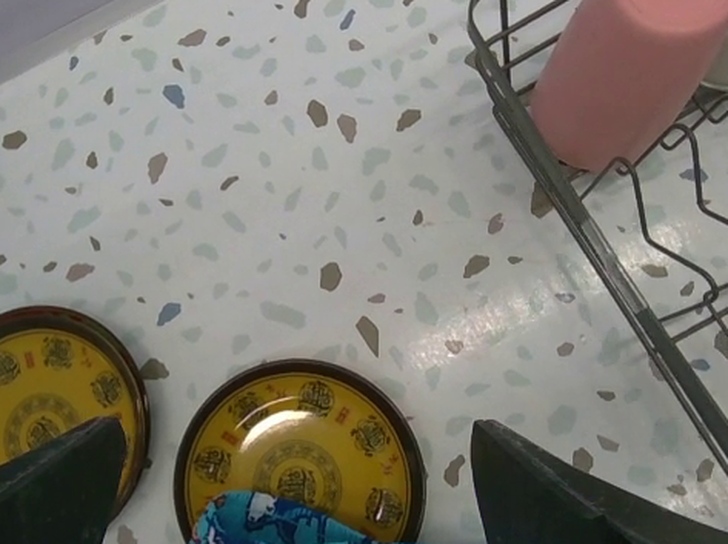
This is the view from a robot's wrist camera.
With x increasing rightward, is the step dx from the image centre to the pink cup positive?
Yes.
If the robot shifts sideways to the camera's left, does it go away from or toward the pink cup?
Away from.
